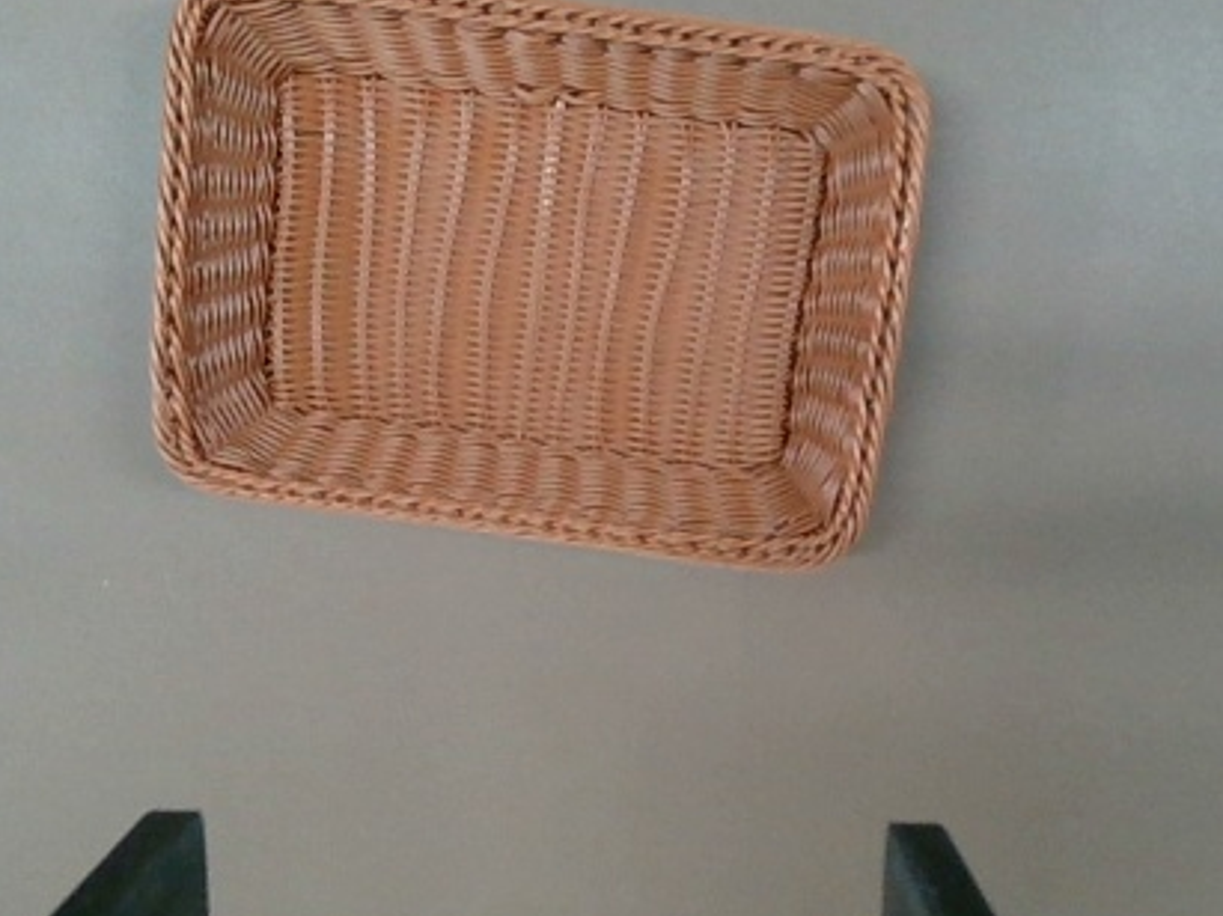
How wide is the basket from the gripper's point of view, in inches? Leave out the unit. -> 9.6
Measure the basket for me, longest side. Give it in inches. Leave out the unit. -> 13.6
